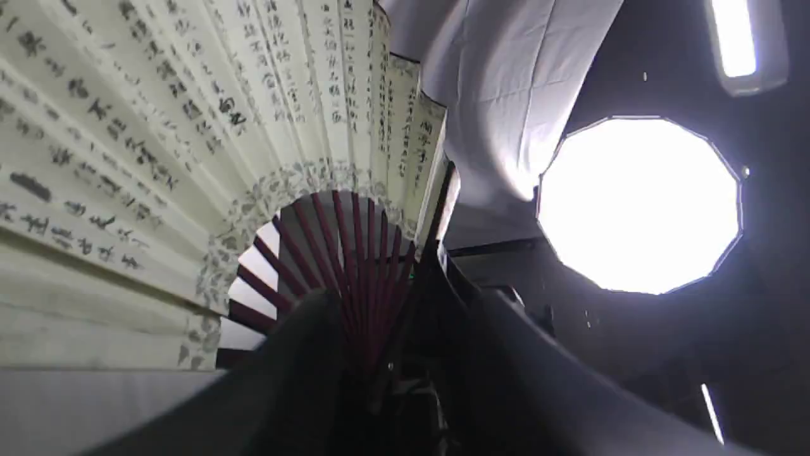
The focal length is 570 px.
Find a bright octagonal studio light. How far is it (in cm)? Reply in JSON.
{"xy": [640, 214], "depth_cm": 264.0}
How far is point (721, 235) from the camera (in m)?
2.53
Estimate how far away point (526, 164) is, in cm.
262.0
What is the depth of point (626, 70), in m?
3.78
